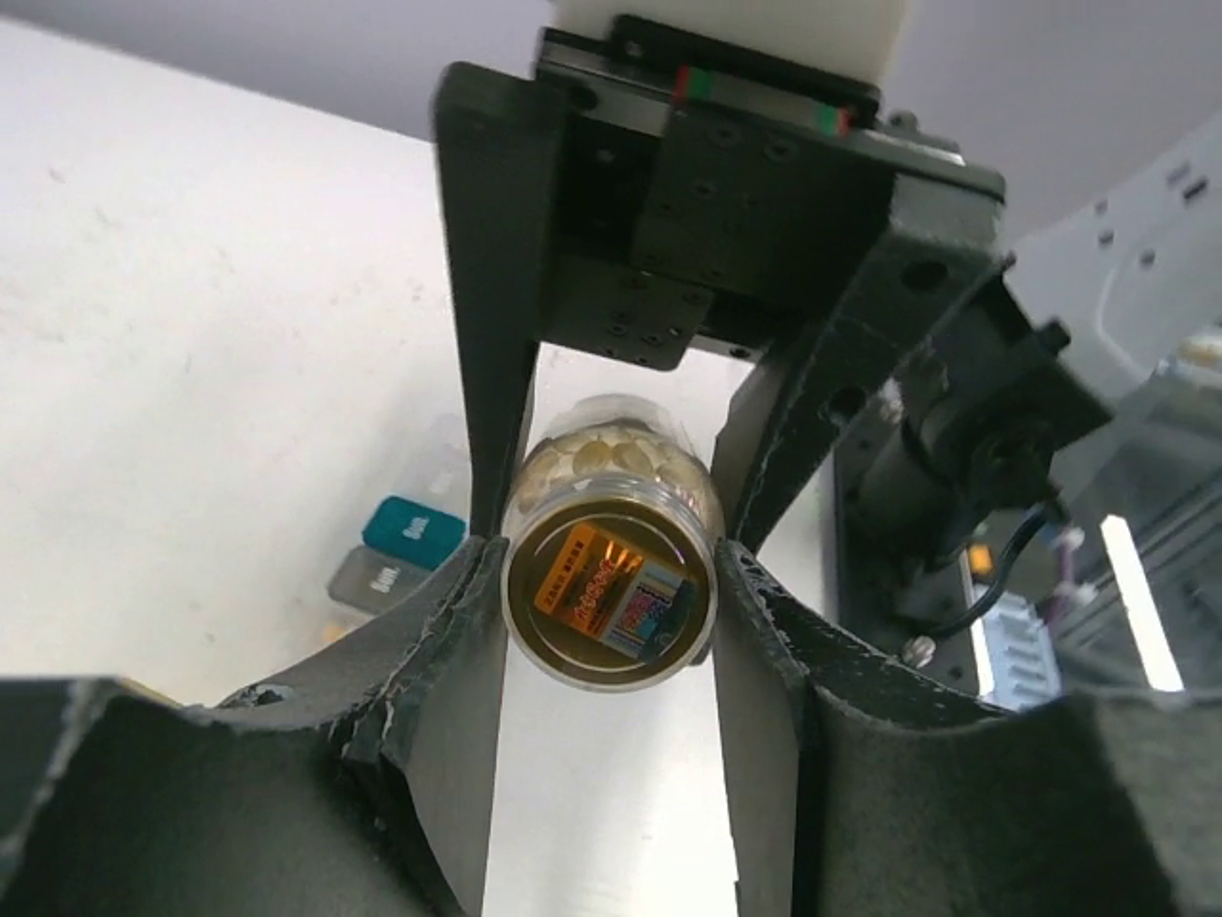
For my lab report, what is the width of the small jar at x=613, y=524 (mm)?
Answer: I'd estimate 37 millimetres.
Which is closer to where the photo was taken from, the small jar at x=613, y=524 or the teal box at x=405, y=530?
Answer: The small jar is nearer the lens.
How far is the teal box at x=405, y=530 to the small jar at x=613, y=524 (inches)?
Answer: 8.2 inches
